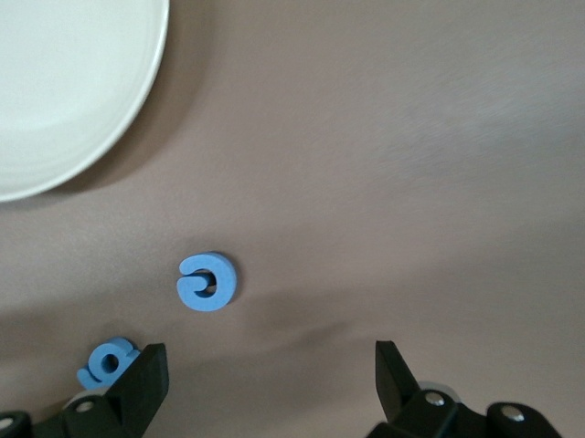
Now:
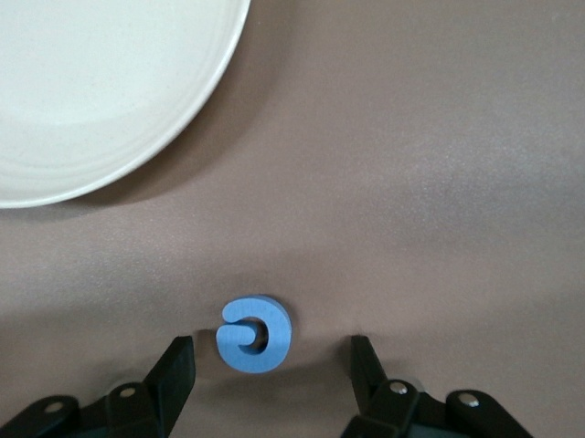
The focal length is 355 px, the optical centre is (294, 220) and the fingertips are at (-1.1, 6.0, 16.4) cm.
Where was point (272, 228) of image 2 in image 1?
[214, 198]
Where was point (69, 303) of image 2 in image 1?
[59, 272]
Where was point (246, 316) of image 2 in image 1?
[197, 268]
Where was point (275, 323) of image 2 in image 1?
[220, 272]
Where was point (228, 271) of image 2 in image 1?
[182, 236]
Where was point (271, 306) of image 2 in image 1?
[216, 259]
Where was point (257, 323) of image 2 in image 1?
[207, 273]
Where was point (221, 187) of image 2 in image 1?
[169, 169]
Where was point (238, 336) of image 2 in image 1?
[193, 284]
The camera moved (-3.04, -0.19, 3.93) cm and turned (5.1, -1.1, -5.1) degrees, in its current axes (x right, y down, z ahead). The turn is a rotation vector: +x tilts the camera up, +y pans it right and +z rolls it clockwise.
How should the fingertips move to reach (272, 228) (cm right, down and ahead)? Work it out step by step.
In image 1: (214, 198)
Lens distortion: small
With the camera's turn undone = (214, 198) rotated by (-5.1, 1.1, 5.1) degrees = (222, 223)
Shift in x = 222 - 272 = -50 px
Pixels from centre = 222 - 294 = -72 px
Depth = (focal length · move right - pixels from centre · move ahead) / shift = (355 · (-3.04) - (-72) · 3.93) / (-50) = (-1079.2 - (-282.96)) / (-50) = -796.24 / (-50) = 15.9 cm
Right of the camera = (x - centre x) · depth / focal length = (272 - 294) · 15.9 / 355 = -1.0 cm
Down from the camera = (y - centre y) · depth / focal length = (228 - 220) · 15.9 / 355 = 0.4 cm
Offset = (right, down, depth) - fingertips = (-1.0, 0.4, 15.9) - (-1.1, 6.0, 16.4) = (0.1, -5.6, -0.5) cm
Between the fingers? no
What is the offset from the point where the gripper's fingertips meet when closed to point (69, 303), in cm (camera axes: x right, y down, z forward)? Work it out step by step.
In image 1: (59, 272)
Lens distortion: small
With the camera's turn undone = (59, 272) rotated by (-5.1, 1.1, 5.1) degrees = (60, 283)
Shift in y = 283 - 303 = -20 px
Pixels from centre = 283 - 220 = 63 px
Depth = (focal length · move down - pixels from centre · move ahead) / shift = (355 · (-0.19) - 63 · 3.93) / (-20) = (-67.45 - 247.59) / (-20) = -315.04 / (-20) = 15.8 cm
Right of the camera ≈ -10.2 cm
Down from the camera ≈ 3.7 cm
Offset = (right, down, depth) - fingertips = (-10.2, 3.7, 15.8) - (-1.1, 6.0, 16.4) = (-9.1, -2.3, -0.6) cm
Between the fingers? no
